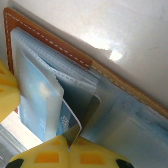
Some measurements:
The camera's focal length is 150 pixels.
[request] Straight-line distance, gripper fingertips to the blue credit card at column 68, row 120? [centimetres] Answer in JSON.
[reply] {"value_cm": 2.4}
[request] Which way is the lifted pocket at column 38, row 101 from the fingertips, left or right, and how far? [centimetres] Answer in JSON. Use signs: + is right.
[reply] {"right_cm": -1.9}
[request] How far in front of the end effector tip, along its axis, is the lifted pocket at column 38, row 101? [centimetres] Answer in JSON.
[reply] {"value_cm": 0.8}
[request] Find the gripper-frame vertical offset from the pointing axis to the lifted pocket at column 38, row 101. [centimetres] Answer in JSON. Use signs: + is down.
[reply] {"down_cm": -2.6}
